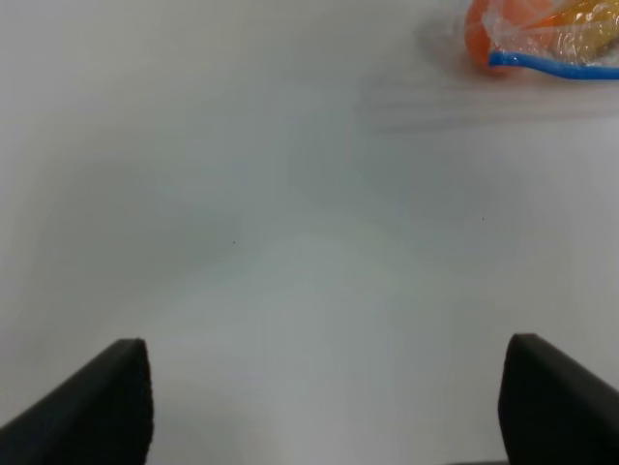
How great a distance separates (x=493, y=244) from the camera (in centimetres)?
42.3

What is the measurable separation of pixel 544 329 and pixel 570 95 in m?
0.24

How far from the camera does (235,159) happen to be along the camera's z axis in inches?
18.13

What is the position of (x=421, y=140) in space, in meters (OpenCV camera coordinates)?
(0.087, -0.078, 0.480)

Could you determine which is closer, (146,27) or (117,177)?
(117,177)

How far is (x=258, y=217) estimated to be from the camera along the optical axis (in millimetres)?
428

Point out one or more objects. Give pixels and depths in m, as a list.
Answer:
- orange fruit (479, 40): 0.510 m

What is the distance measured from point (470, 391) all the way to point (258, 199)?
200mm

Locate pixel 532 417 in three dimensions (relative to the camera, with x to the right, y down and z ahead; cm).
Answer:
(4.0, 3.3, 10.9)

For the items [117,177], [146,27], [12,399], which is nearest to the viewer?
[12,399]

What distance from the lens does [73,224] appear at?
418mm

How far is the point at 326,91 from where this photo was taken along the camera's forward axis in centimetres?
50.9

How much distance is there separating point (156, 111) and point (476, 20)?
283mm

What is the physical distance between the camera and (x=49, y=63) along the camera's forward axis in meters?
0.51

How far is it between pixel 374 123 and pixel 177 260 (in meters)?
0.20

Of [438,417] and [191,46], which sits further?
[191,46]

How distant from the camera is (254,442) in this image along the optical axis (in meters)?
0.34

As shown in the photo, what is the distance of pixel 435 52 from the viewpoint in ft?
1.79
